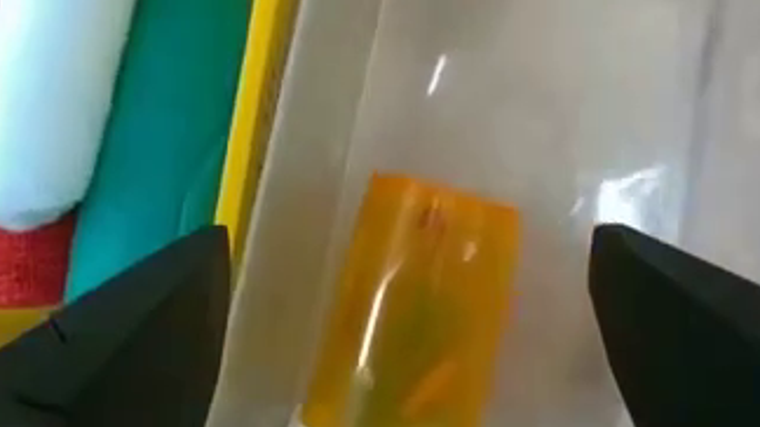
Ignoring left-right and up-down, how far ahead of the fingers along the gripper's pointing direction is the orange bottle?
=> 4.8cm
